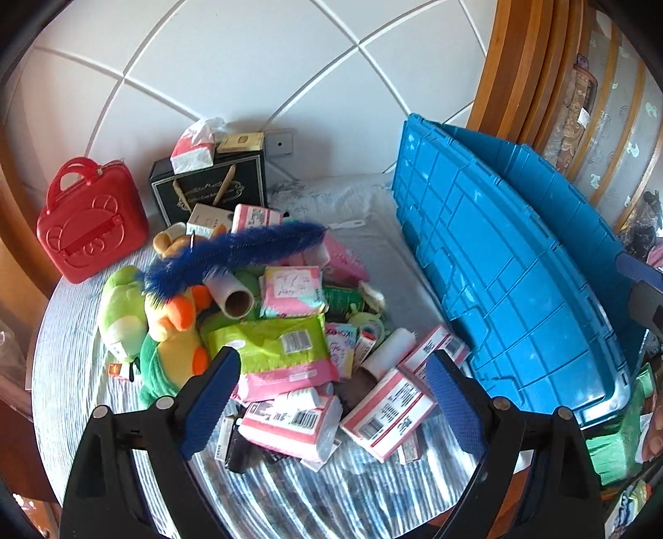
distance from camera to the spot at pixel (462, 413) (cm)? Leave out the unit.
7.5

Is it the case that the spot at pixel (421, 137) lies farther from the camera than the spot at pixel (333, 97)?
nope

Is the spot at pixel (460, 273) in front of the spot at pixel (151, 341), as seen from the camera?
nope

